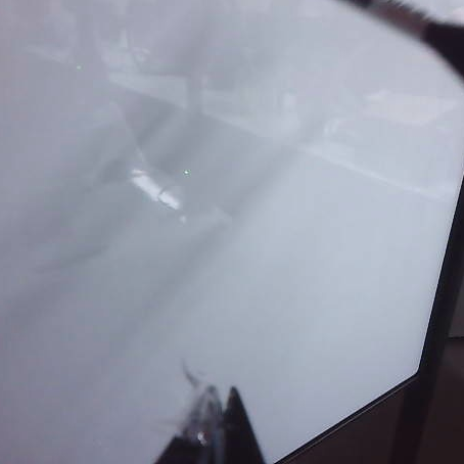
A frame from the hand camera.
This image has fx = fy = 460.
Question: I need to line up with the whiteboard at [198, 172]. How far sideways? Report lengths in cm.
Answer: 4.2 centimetres left

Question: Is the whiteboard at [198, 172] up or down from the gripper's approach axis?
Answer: down

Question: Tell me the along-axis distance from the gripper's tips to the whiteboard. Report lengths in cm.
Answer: 25.2 centimetres

